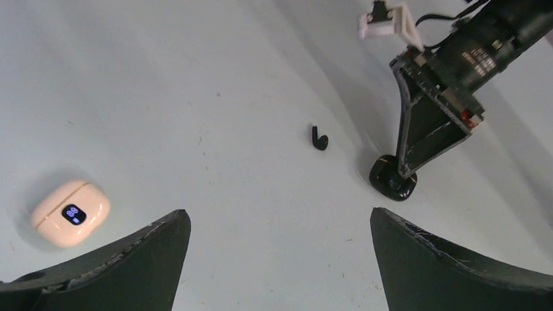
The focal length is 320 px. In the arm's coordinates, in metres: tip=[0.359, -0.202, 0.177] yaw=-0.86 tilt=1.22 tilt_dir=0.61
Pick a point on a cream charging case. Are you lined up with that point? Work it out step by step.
Cream charging case: at (71, 212)
Where the gripper would land if lowered vertically: (235, 253)
Offset right in the image ≈ -0.137 m
Offset up in the image ≈ 0.025 m
Image right, in the arm's axes = (cos(yaw), sin(yaw)) = (cos(-0.86), sin(-0.86)) = (0.652, -0.758)
Image up, in the arm's axes = (-sin(yaw), cos(yaw)) = (0.758, 0.652)
Move = offset right × image right + offset up × image up = -0.137 × (0.652, -0.758) + 0.025 × (0.758, 0.652) = (-0.070, 0.120) m
Target = tip + move = (0.359, -0.202) + (-0.070, 0.120) = (0.289, -0.082) m
Distance to move = √((-0.070)² + 0.120²) = 0.139 m
Lined up (within 0.02 m)? 0.139 ≥ 0.02, so no
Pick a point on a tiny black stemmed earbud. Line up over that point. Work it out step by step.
Tiny black stemmed earbud: at (320, 141)
Where the gripper would land if lowered vertically: (235, 253)
Offset right in the image ≈ 0.087 m
Offset up in the image ≈ 0.123 m
Image right, in the arm's axes = (cos(yaw), sin(yaw)) = (cos(-0.86), sin(-0.86)) = (0.652, -0.758)
Image up, in the arm's axes = (-sin(yaw), cos(yaw)) = (0.758, 0.652)
Move = offset right × image right + offset up × image up = 0.087 × (0.652, -0.758) + 0.123 × (0.758, 0.652) = (0.150, 0.014) m
Target = tip + move = (0.359, -0.202) + (0.150, 0.014) = (0.509, -0.188) m
Distance to move = √(0.150² + 0.014²) = 0.151 m
Already lined up (within 0.02 m)? 0.151 ≥ 0.02, so no
